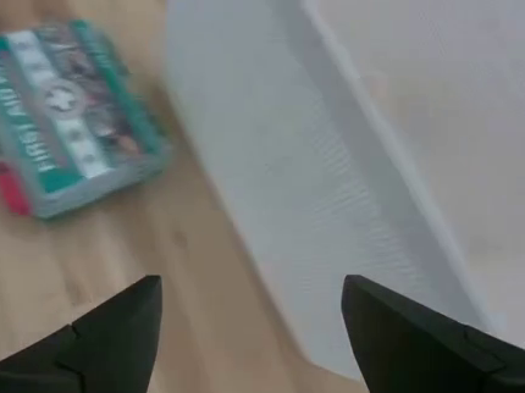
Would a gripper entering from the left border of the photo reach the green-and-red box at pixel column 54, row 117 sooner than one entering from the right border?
Yes.
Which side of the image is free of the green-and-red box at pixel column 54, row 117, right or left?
Right.
